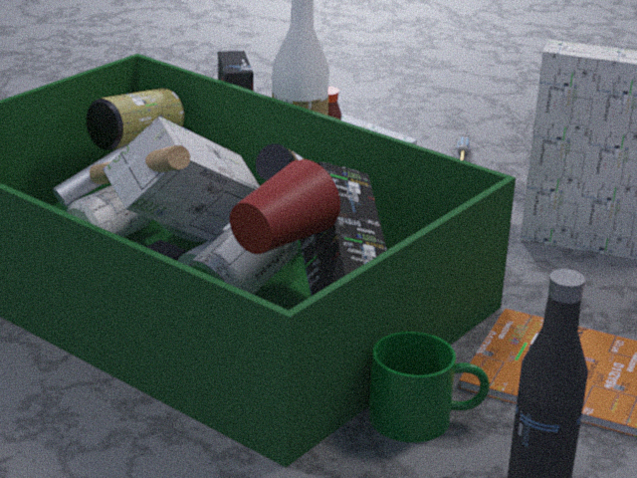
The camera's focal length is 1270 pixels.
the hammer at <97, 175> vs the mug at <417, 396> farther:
hammer
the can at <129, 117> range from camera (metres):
1.60
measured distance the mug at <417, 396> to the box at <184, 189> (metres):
0.35
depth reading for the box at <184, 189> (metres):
1.39
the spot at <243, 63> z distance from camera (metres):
1.70
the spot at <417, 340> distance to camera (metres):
1.30
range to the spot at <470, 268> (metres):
1.41
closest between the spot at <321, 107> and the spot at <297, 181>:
spot at <297, 181>
